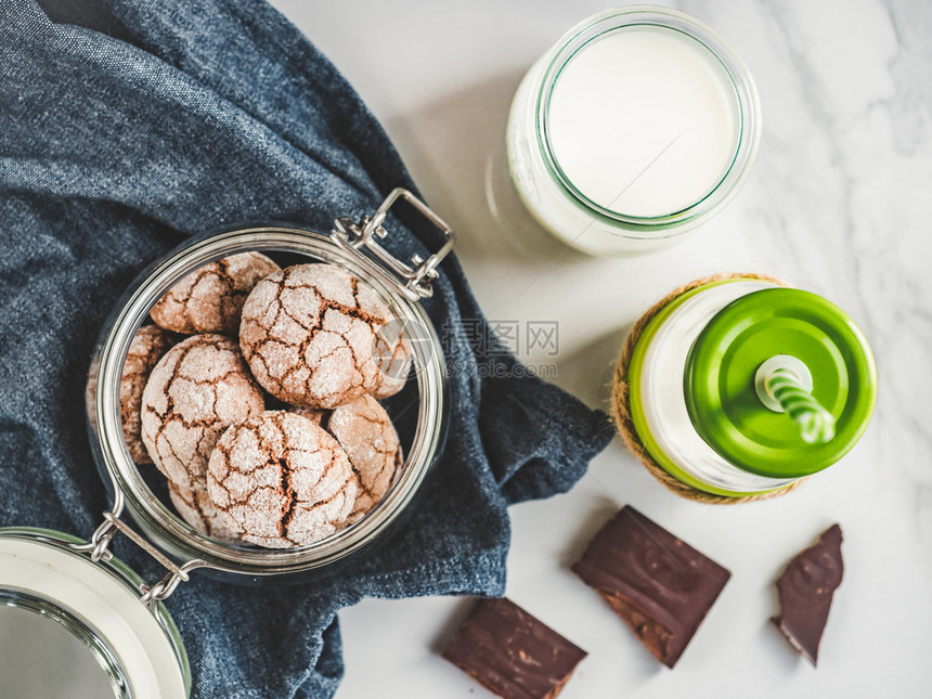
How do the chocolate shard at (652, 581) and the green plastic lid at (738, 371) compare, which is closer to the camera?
The green plastic lid, by the look of it.
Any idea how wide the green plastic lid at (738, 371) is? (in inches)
Maybe 2.5 in.
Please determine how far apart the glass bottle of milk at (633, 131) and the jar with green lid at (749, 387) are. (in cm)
Just about 10.7 cm.
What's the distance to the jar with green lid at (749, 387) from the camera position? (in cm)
The camera is 33.1 cm from the jar with green lid at (749, 387).
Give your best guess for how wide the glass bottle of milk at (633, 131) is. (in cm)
Around 8.6 cm across.
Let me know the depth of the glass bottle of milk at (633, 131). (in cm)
It's about 36.6 cm away.
